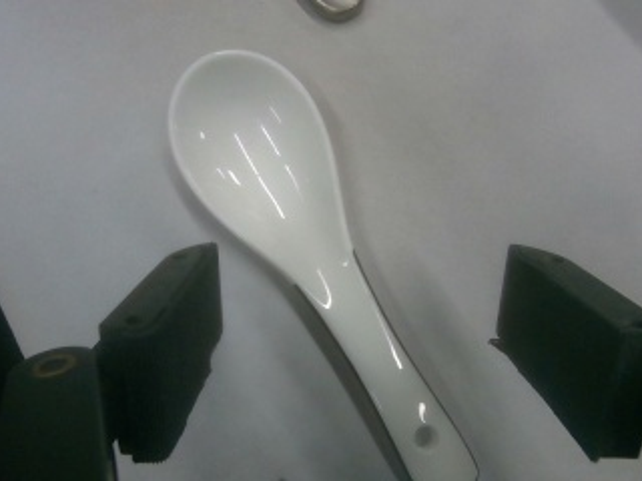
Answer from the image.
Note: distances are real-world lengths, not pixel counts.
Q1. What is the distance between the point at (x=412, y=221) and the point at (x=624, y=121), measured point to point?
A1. 79 mm

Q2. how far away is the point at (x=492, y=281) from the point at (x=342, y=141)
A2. 63 mm

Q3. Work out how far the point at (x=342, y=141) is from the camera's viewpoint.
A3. 140 mm

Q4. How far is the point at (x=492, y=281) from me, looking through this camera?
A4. 129 mm

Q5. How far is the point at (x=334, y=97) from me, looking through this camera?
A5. 144 mm

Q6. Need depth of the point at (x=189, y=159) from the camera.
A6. 121 mm

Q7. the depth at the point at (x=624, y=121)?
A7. 141 mm

